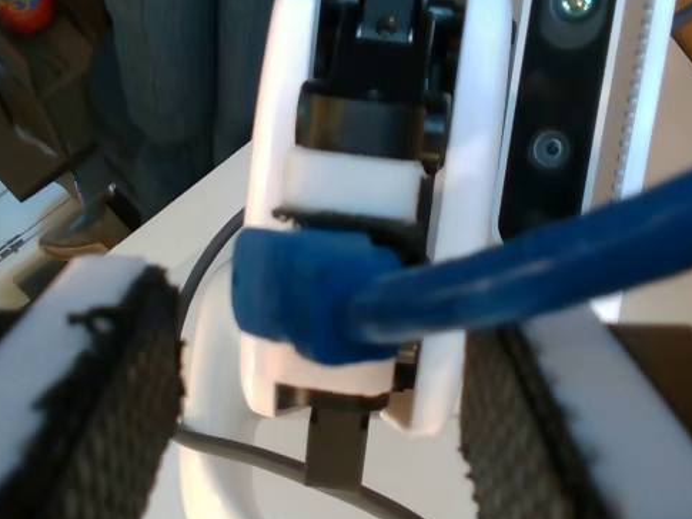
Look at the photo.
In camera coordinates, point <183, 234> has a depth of 1.30 m.
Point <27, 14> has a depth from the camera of 2.79 m.
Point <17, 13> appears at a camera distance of 2.79 m.
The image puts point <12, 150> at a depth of 3.25 m.
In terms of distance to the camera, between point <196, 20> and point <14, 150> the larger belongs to point <14, 150>.
